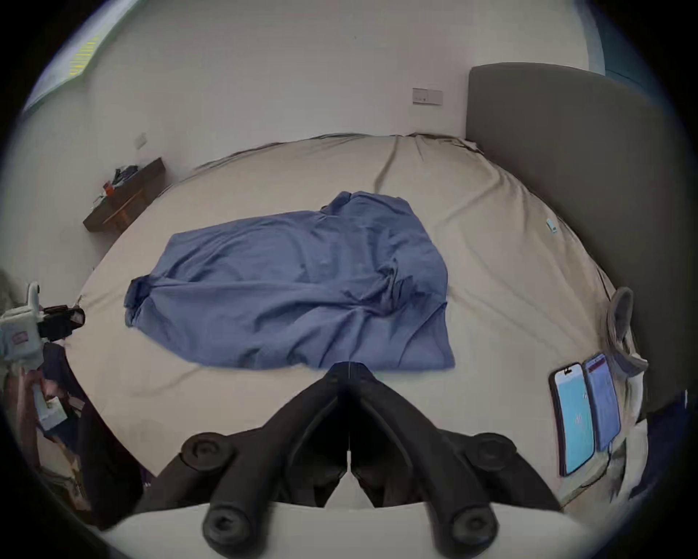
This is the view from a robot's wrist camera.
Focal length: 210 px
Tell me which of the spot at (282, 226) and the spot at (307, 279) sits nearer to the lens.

The spot at (307, 279)

